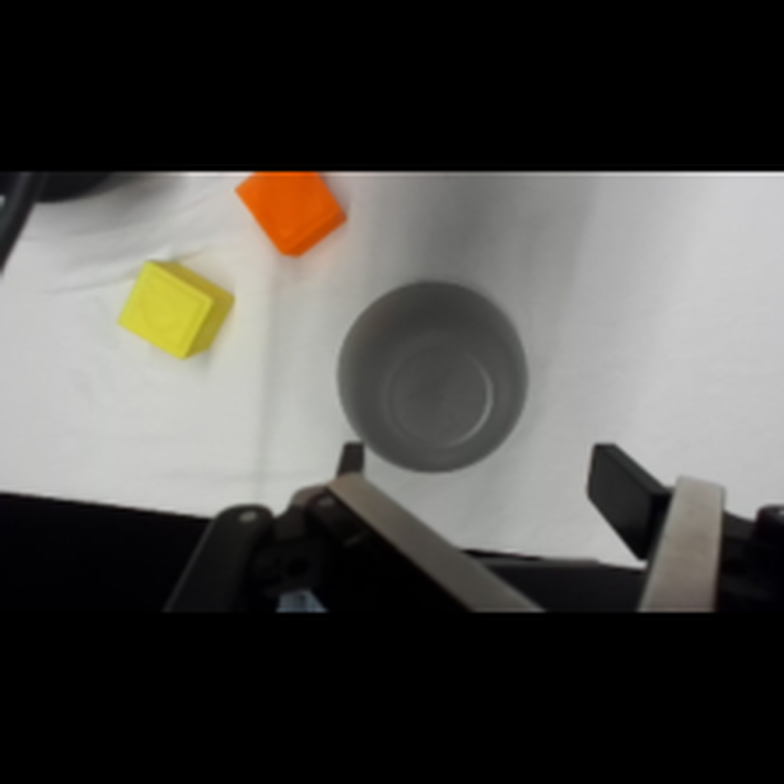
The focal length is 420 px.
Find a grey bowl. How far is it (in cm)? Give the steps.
Position in the image: (432, 376)
Endpoints: (337, 376), (526, 376)
Span in pixels = 526 - 337 = 189 px
Real span ~ 15.9 cm
Distance from the camera = focal length * real span / span in pixels = 420 * 15.9 / 189 = 35.3 cm
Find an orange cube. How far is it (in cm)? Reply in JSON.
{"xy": [292, 211], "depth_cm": 30.4}
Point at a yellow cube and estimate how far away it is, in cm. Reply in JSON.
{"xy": [173, 309], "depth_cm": 32.1}
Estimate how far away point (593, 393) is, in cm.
40.1
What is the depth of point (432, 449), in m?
0.345
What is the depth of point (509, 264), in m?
0.367
